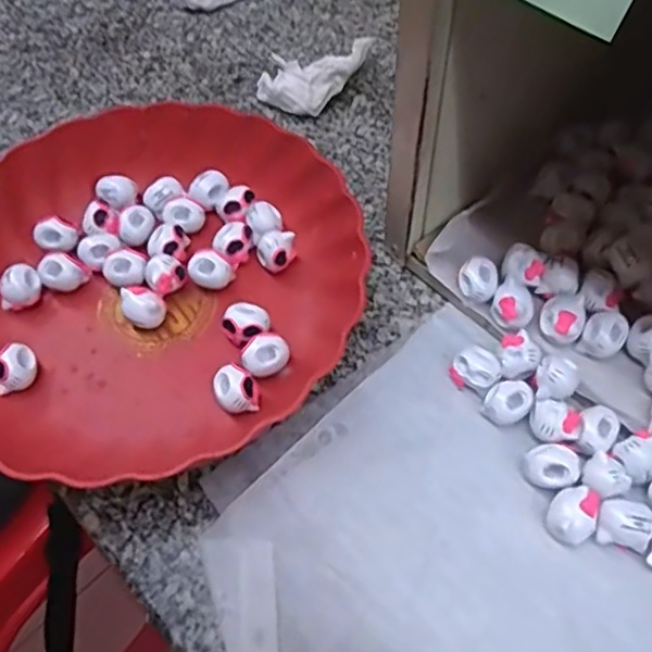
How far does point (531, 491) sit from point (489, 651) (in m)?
0.077

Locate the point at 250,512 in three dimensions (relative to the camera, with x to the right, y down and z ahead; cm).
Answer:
(-3.7, 9.0, 31.2)

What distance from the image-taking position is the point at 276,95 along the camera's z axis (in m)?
0.472

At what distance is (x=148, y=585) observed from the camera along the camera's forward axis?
0.996 ft

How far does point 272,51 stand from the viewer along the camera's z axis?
51.8cm

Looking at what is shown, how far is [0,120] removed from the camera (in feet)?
1.625

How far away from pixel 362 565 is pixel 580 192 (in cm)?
24.8

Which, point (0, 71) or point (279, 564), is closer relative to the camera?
point (279, 564)

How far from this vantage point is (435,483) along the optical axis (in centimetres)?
32.2

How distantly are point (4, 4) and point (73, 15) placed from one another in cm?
7.0

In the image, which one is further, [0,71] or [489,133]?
[0,71]

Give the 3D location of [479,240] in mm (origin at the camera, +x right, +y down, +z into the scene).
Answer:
(91, -51, 381)

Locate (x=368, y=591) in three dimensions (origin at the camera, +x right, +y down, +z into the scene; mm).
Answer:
(20, 122, 294)

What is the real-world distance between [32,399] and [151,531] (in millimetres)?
103

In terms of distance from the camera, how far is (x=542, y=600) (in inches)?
11.43

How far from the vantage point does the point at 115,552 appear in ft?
1.025

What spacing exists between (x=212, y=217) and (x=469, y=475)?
0.745 ft

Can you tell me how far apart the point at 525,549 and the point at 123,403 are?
0.221 metres

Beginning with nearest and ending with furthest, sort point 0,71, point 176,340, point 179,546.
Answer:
point 179,546, point 176,340, point 0,71

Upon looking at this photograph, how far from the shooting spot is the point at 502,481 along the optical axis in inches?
12.64

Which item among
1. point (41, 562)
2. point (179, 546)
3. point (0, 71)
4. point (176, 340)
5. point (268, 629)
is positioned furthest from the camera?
point (41, 562)

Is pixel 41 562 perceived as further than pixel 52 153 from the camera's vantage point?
Yes

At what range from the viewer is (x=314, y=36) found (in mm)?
532
